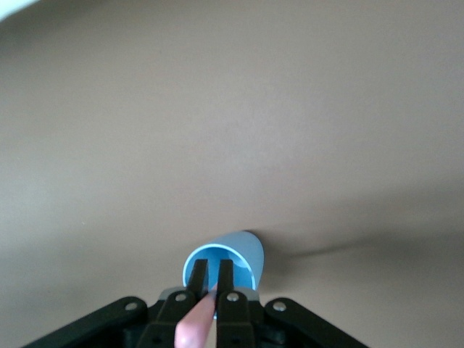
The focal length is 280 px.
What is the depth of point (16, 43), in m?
0.48
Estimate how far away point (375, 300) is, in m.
0.35
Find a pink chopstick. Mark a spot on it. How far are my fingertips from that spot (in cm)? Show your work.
Where the fingertips would meet: pixel (215, 277), depth ~ 16.4 cm
Pink chopstick: pixel (197, 320), depth ~ 10.4 cm
Ahead = object depth - fingertip depth = 10.4 - 16.4 = -6.0 cm
Right of the fingertips ~ -0.3 cm
Down from the fingertips ~ -0.6 cm
Distance = sqrt(ahead**2 + right**2 + down**2) = sqrt((-6.0)**2 + (-0.3)**2 + (-0.6)**2) = 6.0 cm
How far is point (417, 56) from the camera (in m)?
0.31
